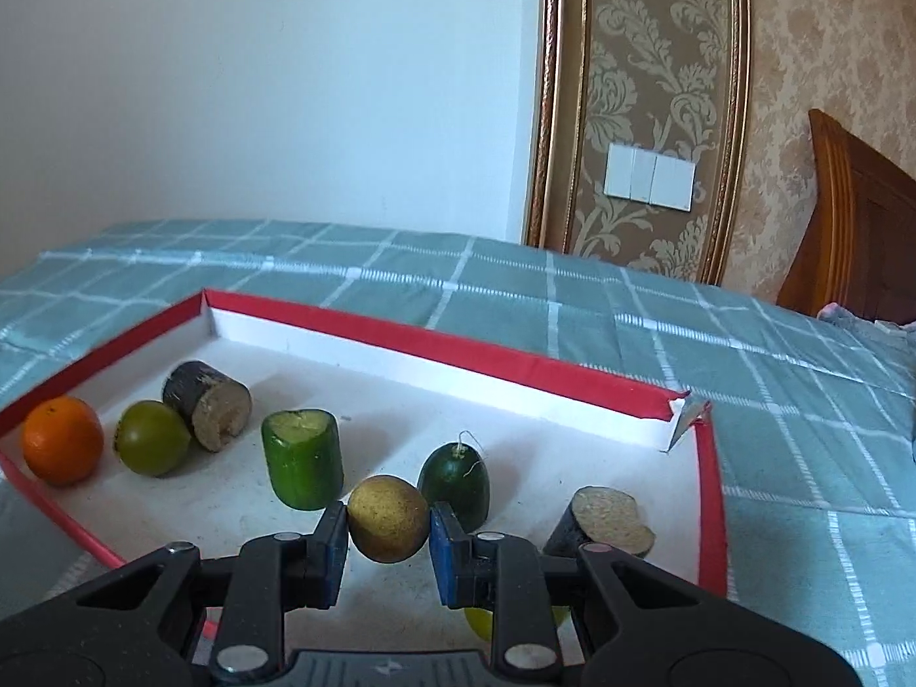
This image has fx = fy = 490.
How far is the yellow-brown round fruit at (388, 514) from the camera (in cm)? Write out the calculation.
True size ≈ 2.5 cm
Edges: (388, 475), (388, 562)
Size in the image = 562 - 475 = 87 px
Distance = focal length · true size / size in the image = 490 · 2.5 / 87 = 14.1 cm
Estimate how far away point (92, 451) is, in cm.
19.9
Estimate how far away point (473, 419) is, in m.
0.25
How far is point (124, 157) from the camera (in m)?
0.73
